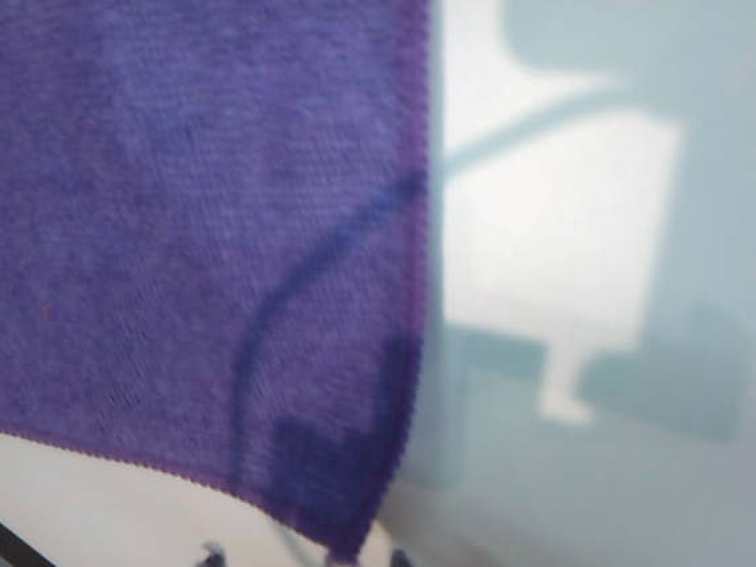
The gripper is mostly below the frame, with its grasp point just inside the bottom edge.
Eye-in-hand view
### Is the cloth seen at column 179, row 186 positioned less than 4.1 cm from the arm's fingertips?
No.

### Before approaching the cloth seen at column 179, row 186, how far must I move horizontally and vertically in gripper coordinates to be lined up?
Left: 3.0 cm; up: 4.1 cm.

